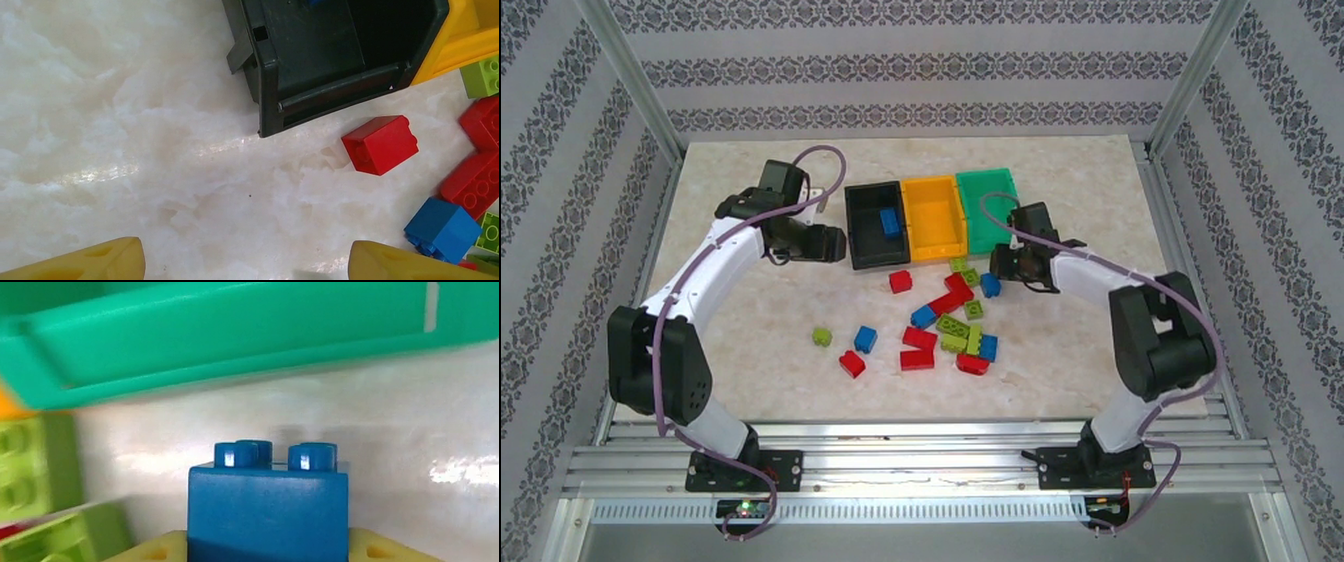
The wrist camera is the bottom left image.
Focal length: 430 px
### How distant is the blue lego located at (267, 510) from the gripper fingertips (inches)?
0.8 in

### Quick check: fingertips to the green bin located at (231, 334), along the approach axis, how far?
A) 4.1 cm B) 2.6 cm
B

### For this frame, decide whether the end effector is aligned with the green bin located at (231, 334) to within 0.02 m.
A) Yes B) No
B

